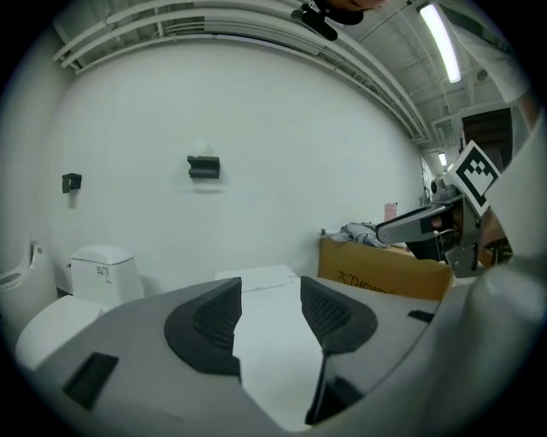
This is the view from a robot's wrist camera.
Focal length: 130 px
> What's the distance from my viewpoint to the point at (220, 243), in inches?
Approximately 29.0 inches
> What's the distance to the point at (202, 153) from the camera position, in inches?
Approximately 23.8 inches
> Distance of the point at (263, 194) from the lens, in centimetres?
Approximately 80.9 centimetres
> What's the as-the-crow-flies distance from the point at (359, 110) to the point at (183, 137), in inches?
Approximately 75.1 inches
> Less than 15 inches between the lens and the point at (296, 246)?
No
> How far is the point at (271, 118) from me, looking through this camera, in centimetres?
Approximately 80.2 centimetres
